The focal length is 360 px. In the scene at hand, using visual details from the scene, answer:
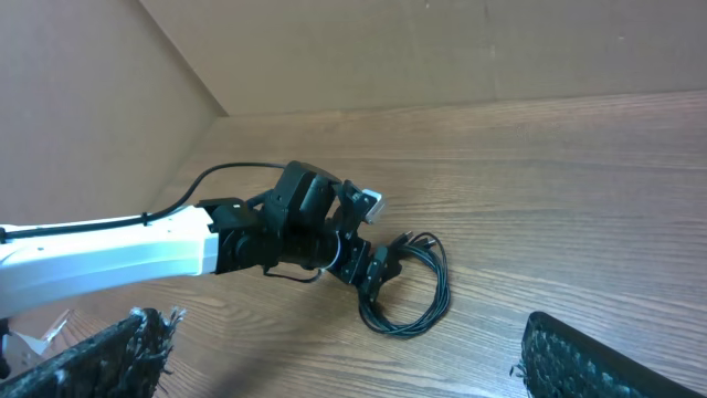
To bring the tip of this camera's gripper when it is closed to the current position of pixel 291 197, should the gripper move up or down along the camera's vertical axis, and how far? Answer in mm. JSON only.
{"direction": "up", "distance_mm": 35}

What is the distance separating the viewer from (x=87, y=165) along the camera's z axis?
88.6 cm

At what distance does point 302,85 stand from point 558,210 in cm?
65.4

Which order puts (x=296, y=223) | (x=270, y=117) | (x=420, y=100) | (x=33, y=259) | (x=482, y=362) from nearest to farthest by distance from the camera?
(x=33, y=259)
(x=296, y=223)
(x=482, y=362)
(x=420, y=100)
(x=270, y=117)

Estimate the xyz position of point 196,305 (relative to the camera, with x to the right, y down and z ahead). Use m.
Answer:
(-0.315, 0.221, 0.727)

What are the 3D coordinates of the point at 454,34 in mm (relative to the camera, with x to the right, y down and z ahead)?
(193, -301, 660)

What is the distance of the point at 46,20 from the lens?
788mm

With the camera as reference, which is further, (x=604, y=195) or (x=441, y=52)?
(x=441, y=52)

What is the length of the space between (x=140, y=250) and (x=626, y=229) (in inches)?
23.73

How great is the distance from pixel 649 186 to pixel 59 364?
0.669m

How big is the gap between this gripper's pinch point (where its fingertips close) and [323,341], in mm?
519

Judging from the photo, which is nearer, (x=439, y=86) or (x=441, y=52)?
(x=441, y=52)

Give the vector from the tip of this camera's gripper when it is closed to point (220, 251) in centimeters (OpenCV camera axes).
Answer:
(-13.5, 2.2, 27.8)

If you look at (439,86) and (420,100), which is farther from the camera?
(420,100)

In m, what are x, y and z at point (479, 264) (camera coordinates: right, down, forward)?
(0.198, 0.104, 0.548)

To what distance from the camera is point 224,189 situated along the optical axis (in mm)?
926

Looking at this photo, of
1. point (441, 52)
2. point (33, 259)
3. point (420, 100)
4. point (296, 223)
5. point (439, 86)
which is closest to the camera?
point (33, 259)

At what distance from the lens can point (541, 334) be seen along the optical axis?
0.283 ft

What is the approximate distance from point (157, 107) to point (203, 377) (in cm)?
75.8

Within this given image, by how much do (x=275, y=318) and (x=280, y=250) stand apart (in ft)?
0.876

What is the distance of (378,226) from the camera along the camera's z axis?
26.27 inches

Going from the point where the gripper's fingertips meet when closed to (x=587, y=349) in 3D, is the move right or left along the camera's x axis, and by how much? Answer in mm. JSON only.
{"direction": "right", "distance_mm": 48}

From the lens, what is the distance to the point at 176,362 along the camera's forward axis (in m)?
0.662

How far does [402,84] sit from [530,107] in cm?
26.9

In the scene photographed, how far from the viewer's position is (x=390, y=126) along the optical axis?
819 mm

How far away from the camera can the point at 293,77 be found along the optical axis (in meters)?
0.908

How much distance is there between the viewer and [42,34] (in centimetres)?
78.4
